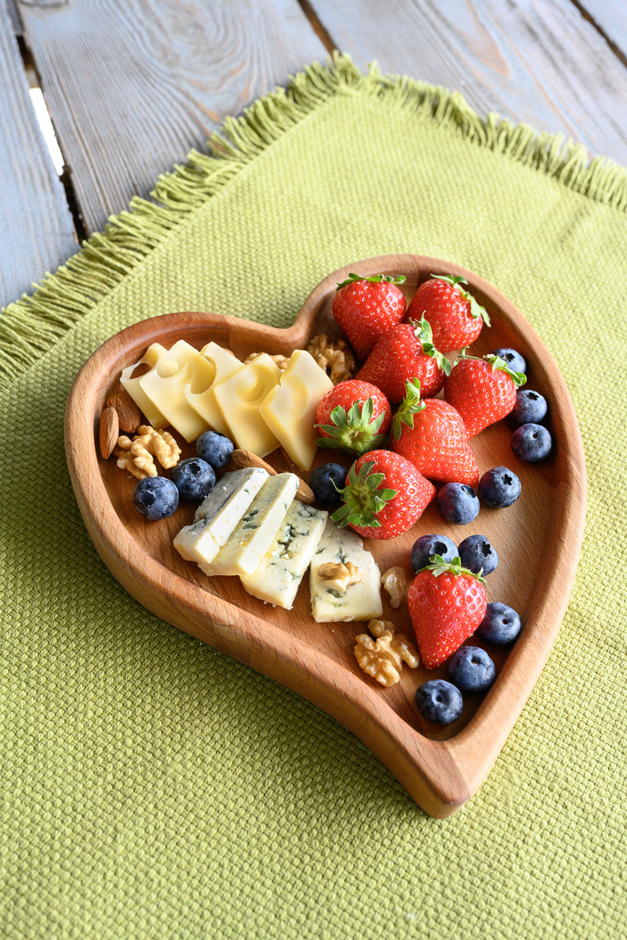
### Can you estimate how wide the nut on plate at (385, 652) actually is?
Around 25 millimeters, I'd say.

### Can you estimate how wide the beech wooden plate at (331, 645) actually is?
Around 215 millimeters, I'd say.

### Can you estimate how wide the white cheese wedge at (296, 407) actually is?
Around 23 millimeters, I'd say.

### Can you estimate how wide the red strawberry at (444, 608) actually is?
Around 30 millimeters, I'd say.

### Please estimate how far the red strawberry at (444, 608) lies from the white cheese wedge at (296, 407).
Looks like 107 millimeters.

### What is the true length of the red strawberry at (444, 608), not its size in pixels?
About 43 millimeters.

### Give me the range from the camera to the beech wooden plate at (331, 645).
About 411 millimeters from the camera.

